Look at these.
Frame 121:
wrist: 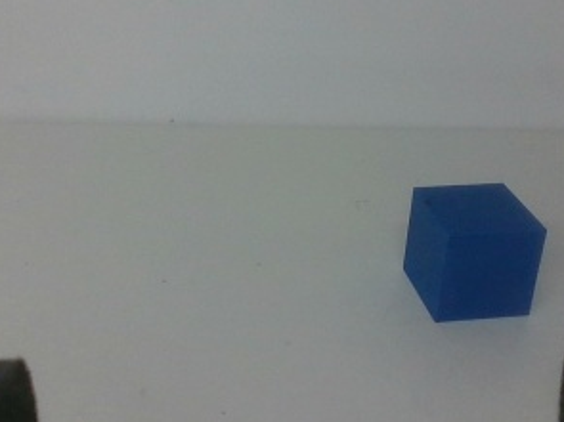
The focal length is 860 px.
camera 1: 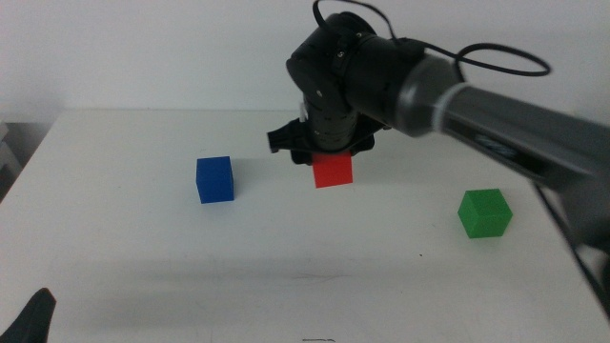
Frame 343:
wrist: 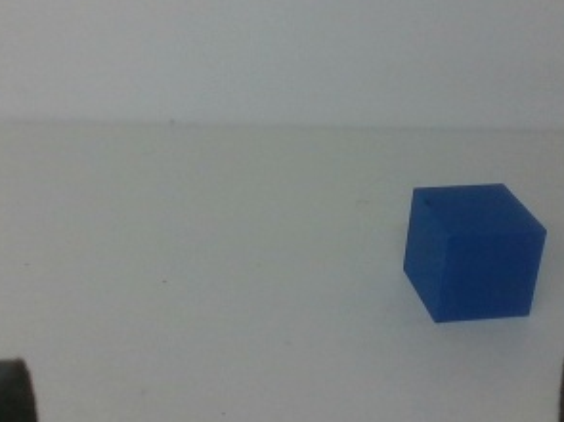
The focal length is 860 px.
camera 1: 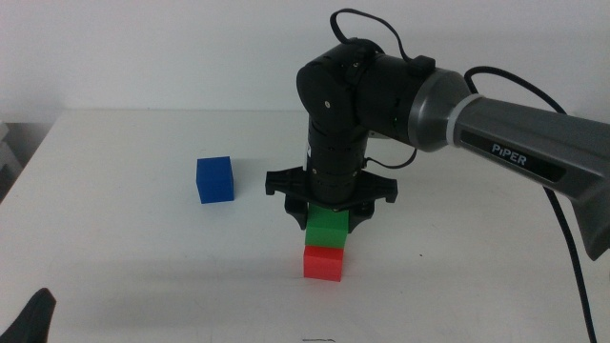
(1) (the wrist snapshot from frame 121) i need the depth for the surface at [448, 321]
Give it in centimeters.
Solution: Depth: 44.7 cm.
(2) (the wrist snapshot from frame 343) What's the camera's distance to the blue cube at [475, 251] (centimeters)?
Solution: Close to 42.3 cm.
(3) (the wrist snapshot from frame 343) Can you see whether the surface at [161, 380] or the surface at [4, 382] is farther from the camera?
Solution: The surface at [161, 380] is deeper.
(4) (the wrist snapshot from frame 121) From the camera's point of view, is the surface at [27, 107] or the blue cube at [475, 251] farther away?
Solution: It would be the surface at [27, 107].
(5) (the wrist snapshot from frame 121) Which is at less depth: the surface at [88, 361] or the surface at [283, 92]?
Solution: The nearer one is the surface at [88, 361].
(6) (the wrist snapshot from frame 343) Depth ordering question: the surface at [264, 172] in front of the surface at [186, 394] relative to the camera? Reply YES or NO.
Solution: NO
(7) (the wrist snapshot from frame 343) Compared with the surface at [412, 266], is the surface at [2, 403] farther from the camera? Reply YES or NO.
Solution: NO
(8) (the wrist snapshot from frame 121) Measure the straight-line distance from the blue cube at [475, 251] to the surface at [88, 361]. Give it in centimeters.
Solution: Looks like 19.3 cm.
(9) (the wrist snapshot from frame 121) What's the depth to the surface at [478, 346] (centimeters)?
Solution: Approximately 43.2 cm.
